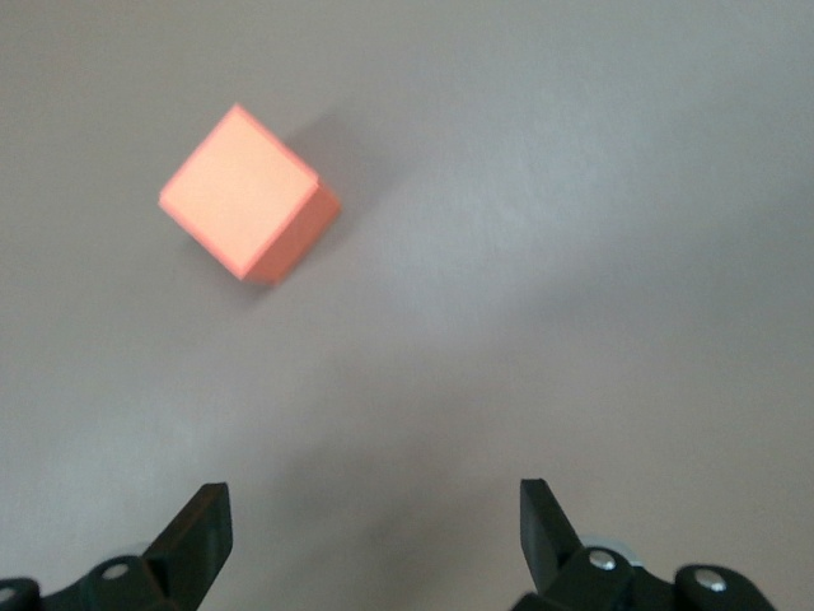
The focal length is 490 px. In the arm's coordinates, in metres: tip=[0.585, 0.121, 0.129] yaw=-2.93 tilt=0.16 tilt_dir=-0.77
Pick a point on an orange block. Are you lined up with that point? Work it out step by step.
Orange block: at (244, 196)
Spot straight below the gripper: (409, 410)
Error right in the image ≈ -0.076 m
Error up in the image ≈ 0.117 m
Image right, in the arm's axes = (cos(yaw), sin(yaw)) = (cos(-2.93), sin(-2.93)) = (-0.978, -0.210)
Image up, in the arm's axes = (-sin(yaw), cos(yaw)) = (0.210, -0.978)
Move = error right · image right + error up · image up = -0.076 · (-0.978, -0.210) + 0.117 · (0.210, -0.978) = (0.099, -0.098) m
Goal = tip + move = (0.585, 0.121) + (0.099, -0.098) = (0.684, 0.023) m
Length of the move = √(0.099² + (-0.098)²) = 0.139 m
Lined up (within 0.02 m)? 0.139 ≥ 0.02, so no
